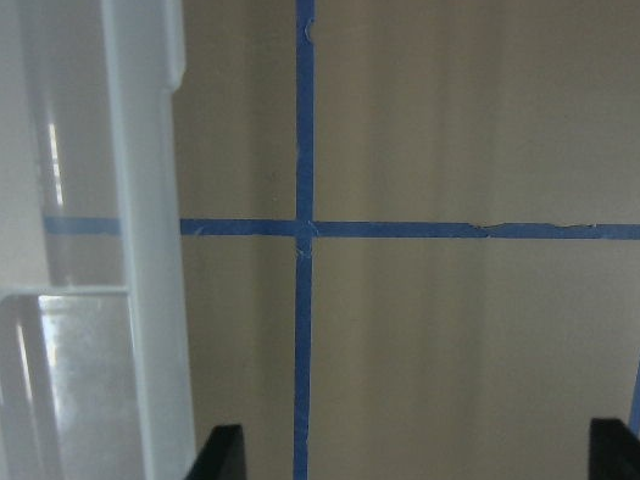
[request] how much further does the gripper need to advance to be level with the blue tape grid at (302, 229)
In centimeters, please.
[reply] Approx. 19.1 cm.
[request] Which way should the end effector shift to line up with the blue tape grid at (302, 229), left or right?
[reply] Left.
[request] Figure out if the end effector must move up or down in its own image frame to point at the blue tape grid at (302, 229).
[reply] Up.
